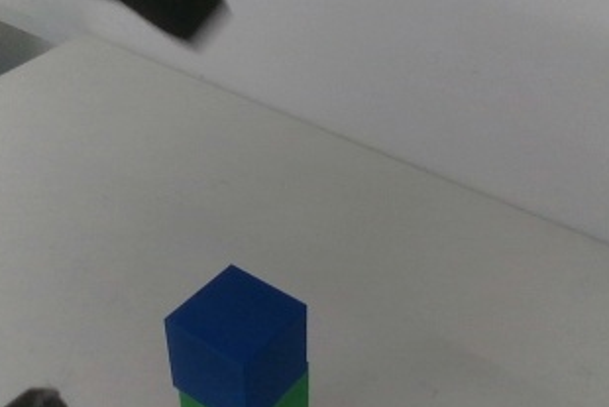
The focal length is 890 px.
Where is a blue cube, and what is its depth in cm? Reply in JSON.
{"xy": [236, 327], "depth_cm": 41.7}
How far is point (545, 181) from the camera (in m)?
0.70
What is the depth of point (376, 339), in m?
0.61
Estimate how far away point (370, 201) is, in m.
0.72
